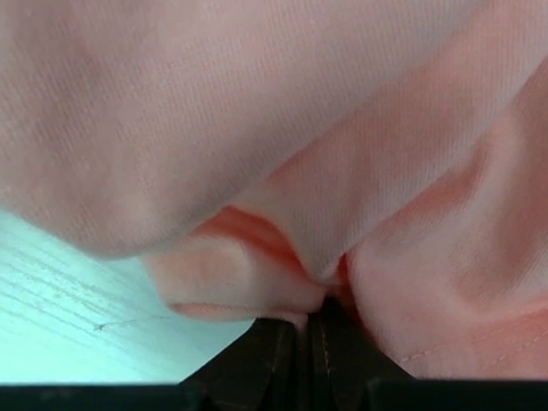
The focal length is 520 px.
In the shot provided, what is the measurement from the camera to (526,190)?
12.5cm

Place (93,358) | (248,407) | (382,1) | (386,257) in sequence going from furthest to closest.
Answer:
(93,358) > (386,257) > (382,1) > (248,407)

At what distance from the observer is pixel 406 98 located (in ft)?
0.379

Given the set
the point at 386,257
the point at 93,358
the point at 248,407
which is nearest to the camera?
the point at 248,407

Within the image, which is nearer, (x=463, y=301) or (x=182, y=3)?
(x=182, y=3)

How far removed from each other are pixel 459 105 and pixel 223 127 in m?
0.052

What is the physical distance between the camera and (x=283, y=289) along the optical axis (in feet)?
0.419

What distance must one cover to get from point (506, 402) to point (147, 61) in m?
0.096

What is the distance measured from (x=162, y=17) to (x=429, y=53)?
0.182ft

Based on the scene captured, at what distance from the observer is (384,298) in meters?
0.129

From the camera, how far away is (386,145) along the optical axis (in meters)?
0.117

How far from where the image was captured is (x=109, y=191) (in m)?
0.118

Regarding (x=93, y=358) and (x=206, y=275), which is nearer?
(x=206, y=275)

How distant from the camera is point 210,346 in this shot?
0.155 m

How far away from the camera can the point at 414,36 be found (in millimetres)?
107

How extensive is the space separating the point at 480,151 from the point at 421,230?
0.076 ft

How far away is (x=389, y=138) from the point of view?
0.117 m

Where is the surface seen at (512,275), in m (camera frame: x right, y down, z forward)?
(0.060, 0.017, 0.127)

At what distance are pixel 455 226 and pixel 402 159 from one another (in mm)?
23

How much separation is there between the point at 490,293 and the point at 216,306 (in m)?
0.071

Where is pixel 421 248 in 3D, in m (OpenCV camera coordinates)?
(0.036, 0.011, 0.125)

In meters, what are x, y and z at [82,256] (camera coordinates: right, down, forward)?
(-0.050, 0.014, 0.139)
